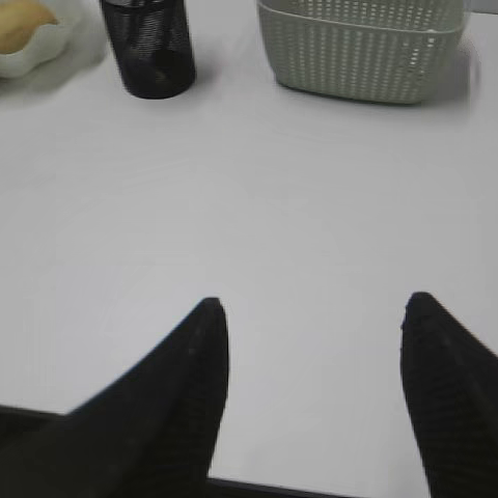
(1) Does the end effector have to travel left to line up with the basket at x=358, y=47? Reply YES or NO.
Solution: NO
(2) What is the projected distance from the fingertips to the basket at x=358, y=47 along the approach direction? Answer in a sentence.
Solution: Along where the gripper points, the separation between its tips and the basket at x=358, y=47 is 39.1cm.
